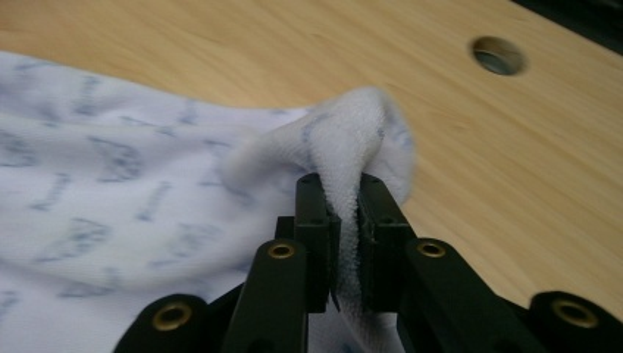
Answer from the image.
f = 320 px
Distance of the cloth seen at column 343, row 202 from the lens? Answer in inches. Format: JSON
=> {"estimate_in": 4.0}
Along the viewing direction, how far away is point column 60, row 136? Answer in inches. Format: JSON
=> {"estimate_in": 7.4}
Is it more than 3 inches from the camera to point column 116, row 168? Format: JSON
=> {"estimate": true}
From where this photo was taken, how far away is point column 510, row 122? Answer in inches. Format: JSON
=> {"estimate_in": 9.4}
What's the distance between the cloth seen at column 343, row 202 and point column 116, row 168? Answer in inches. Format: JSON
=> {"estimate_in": 6.0}
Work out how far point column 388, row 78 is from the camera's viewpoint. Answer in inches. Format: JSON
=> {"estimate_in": 9.8}
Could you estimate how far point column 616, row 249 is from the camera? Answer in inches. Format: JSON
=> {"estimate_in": 7.7}
